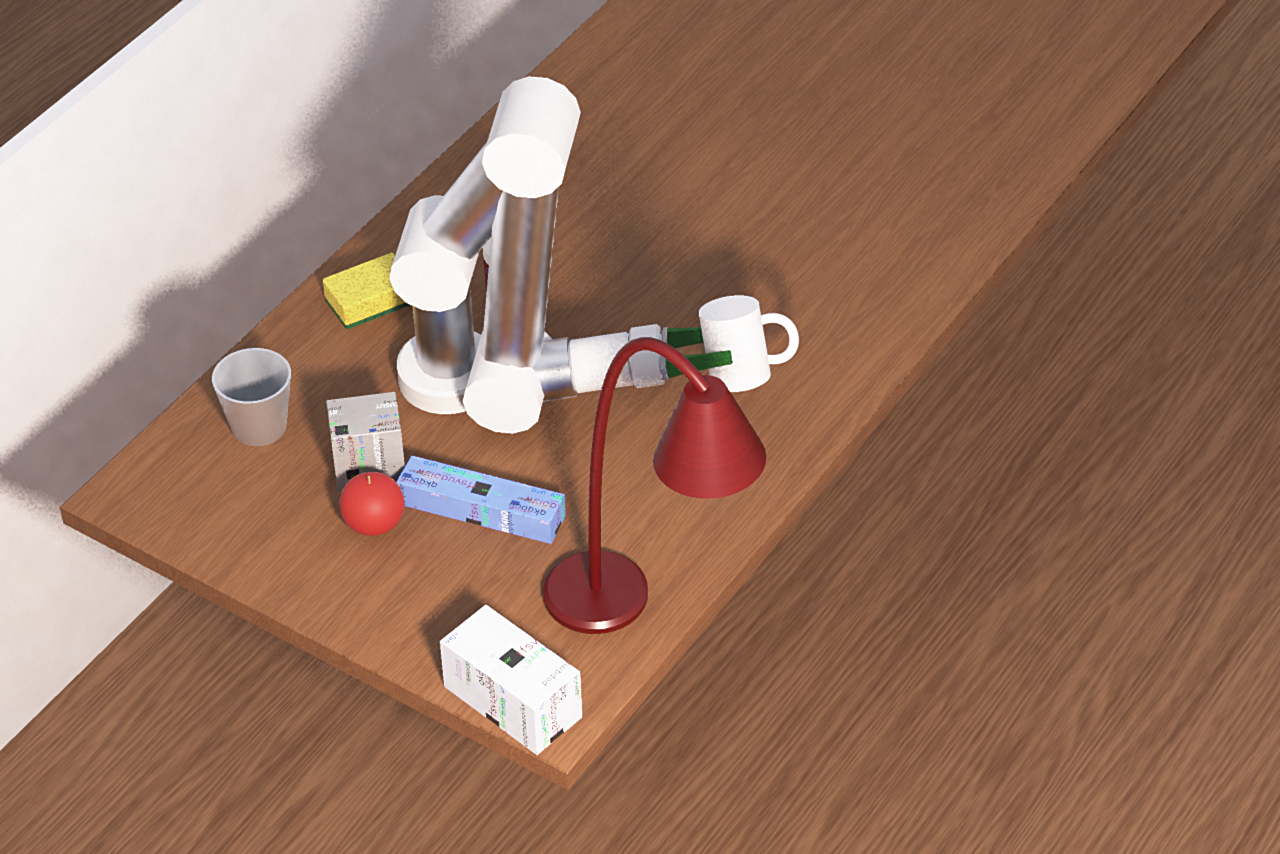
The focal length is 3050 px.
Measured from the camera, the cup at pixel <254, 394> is 11.1 ft away.
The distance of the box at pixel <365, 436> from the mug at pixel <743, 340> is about 1.4 ft.
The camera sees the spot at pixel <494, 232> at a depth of 10.6 ft.
